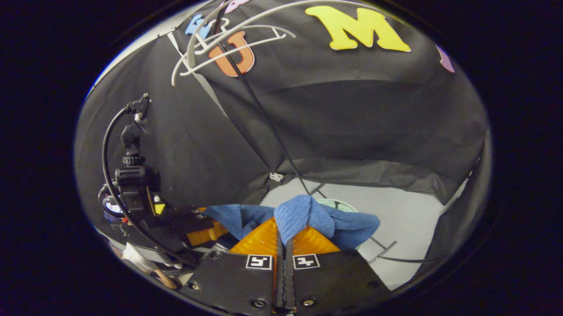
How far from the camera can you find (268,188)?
151.3cm

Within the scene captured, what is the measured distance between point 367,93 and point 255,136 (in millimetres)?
960

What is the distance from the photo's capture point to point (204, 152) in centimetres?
100.1

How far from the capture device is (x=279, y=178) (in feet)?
5.04

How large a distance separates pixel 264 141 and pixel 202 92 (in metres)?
0.72

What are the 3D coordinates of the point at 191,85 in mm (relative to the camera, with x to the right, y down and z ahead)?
(-696, -666, 764)

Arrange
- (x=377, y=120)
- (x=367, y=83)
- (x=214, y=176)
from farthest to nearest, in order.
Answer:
(x=214, y=176) → (x=377, y=120) → (x=367, y=83)

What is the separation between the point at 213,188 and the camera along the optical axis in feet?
3.57

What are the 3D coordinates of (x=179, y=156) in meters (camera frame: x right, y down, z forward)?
(-0.765, -0.040, 0.849)

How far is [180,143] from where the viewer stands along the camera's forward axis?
2.765 ft

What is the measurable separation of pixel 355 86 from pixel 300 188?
1125 millimetres

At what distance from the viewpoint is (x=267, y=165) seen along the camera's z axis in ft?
4.82

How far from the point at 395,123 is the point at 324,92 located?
0.35 metres

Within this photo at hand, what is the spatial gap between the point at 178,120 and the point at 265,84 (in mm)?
749

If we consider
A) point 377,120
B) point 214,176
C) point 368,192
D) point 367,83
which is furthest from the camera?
point 214,176

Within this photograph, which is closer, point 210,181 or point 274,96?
point 274,96

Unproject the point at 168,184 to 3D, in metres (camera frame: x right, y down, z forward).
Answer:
(-0.854, 0.200, 0.797)

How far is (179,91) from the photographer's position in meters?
0.72

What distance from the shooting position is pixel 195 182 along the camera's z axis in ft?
3.16

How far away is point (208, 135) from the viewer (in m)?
0.99

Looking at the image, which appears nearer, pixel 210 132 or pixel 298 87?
pixel 298 87

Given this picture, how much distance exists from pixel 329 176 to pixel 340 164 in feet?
0.46
